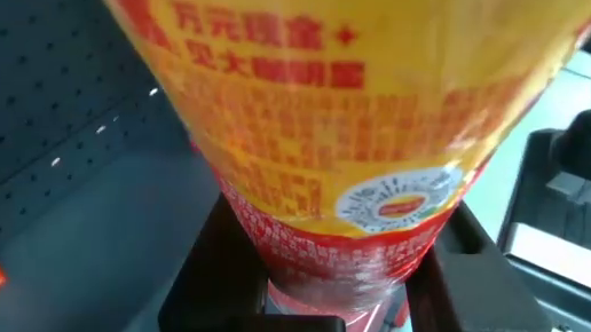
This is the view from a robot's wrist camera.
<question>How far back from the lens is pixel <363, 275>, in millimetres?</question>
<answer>about 71 millimetres</answer>
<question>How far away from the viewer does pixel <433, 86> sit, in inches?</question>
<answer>about 1.4 inches</answer>
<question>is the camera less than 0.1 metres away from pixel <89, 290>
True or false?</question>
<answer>false</answer>
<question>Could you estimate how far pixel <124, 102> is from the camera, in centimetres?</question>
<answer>about 38.8 centimetres</answer>
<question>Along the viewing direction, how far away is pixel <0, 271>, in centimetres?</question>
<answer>about 30.9 centimetres</answer>
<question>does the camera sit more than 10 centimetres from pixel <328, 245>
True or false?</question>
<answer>false</answer>
